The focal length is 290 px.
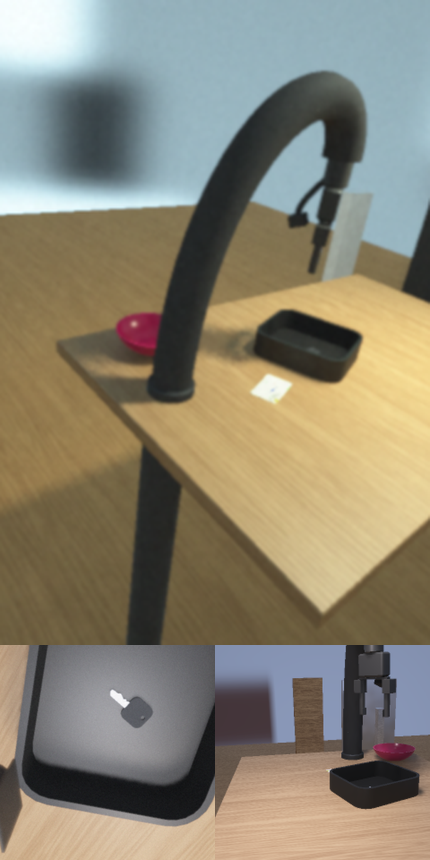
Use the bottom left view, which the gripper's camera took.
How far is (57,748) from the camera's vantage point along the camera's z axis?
0.307 metres

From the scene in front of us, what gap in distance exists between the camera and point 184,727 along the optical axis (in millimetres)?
304

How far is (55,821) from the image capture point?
34.8 cm

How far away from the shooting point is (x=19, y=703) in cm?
28.8

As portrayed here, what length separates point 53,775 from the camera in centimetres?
31.2

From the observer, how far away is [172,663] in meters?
0.276

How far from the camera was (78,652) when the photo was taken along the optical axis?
268mm
